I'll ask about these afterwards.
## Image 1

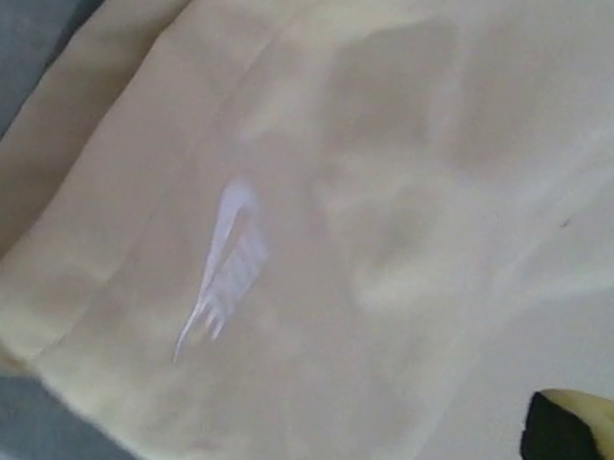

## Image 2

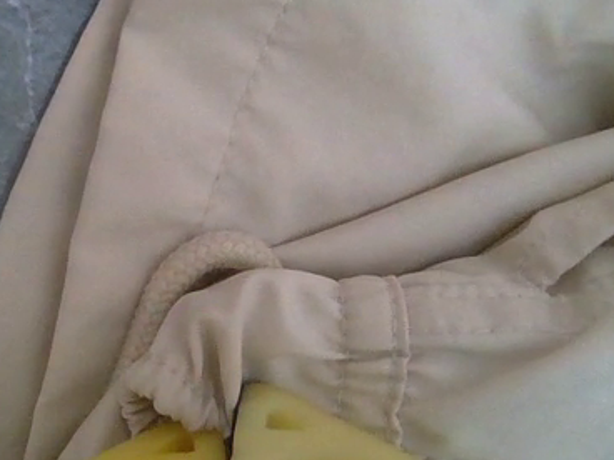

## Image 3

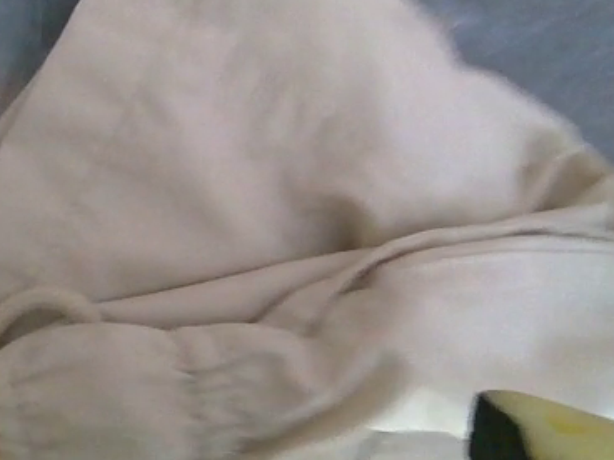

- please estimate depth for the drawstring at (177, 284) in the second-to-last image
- 0.092 m
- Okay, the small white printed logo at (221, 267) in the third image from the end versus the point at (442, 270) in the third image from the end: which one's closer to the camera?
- The small white printed logo at (221, 267) in the third image from the end
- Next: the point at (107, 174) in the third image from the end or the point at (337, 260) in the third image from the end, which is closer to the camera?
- The point at (107, 174) in the third image from the end
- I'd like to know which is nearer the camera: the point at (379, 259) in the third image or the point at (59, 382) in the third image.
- The point at (59, 382) in the third image
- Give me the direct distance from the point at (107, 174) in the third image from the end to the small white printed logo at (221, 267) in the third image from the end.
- 0.037 m
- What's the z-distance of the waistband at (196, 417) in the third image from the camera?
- 0.121 m
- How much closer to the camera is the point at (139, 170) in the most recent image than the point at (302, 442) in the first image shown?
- 0.030 m
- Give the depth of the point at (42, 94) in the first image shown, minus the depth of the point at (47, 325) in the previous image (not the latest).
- 0.046 m
